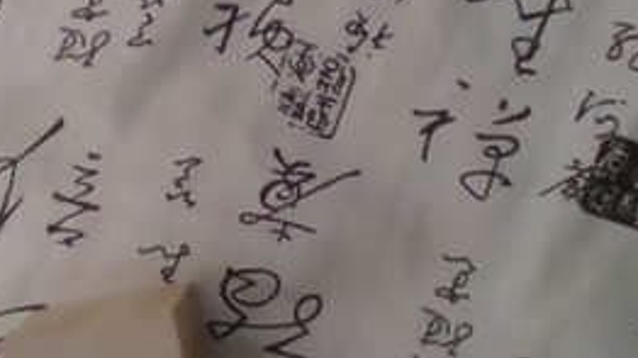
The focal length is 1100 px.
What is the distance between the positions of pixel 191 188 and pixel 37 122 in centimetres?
5.9

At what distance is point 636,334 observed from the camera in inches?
15.50

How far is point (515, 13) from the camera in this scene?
387 millimetres

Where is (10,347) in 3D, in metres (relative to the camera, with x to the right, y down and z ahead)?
(-0.095, 0.052, 0.336)

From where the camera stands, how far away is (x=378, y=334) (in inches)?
15.42

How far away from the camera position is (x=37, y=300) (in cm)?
38.9

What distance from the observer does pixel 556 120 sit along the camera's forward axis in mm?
389

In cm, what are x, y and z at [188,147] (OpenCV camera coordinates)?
(-4.6, -1.1, 38.5)

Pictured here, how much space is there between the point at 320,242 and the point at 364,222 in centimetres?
1.7

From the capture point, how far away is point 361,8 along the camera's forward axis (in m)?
0.385

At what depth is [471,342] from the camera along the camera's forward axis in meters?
0.392

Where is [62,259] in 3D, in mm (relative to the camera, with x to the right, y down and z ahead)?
(-91, 29, 388)

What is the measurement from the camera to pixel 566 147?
389mm

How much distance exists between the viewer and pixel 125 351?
337mm

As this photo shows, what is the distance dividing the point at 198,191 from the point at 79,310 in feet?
0.190

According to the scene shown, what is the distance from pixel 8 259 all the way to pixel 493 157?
17.5 centimetres

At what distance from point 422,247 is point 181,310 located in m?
0.090

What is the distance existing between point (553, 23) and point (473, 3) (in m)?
0.029
